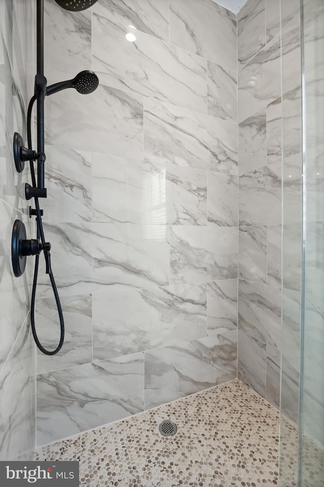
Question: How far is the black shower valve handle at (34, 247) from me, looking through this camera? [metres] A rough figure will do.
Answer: The black shower valve handle at (34, 247) sits 0.82 metres from the camera.

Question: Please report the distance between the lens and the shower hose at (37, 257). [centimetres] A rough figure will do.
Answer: The camera is separated from the shower hose at (37, 257) by 97 centimetres.

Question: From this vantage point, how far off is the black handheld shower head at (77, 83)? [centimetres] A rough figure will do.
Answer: The depth of the black handheld shower head at (77, 83) is 96 centimetres.

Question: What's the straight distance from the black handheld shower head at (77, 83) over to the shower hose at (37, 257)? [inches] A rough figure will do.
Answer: Taking depth into account, the black handheld shower head at (77, 83) and the shower hose at (37, 257) are 24 inches apart.

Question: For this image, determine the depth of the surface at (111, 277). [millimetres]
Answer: Along the camera's viewing axis, the surface at (111, 277) is 1317 millimetres out.

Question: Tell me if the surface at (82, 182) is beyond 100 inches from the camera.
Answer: nope

